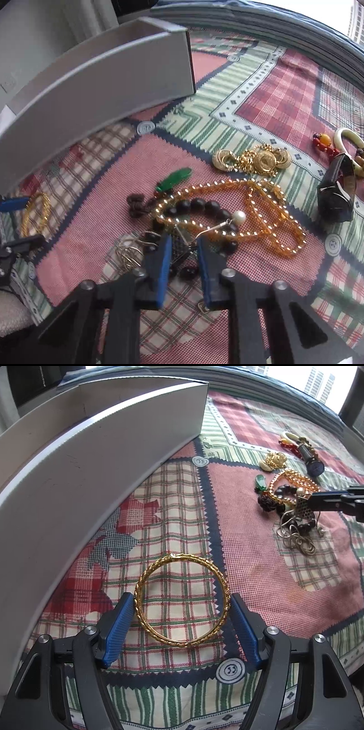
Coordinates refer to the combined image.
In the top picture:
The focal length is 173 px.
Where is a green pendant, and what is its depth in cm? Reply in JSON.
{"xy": [176, 179], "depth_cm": 16.0}
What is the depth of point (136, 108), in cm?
20.9
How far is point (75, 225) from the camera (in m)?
0.162
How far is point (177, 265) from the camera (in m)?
0.133
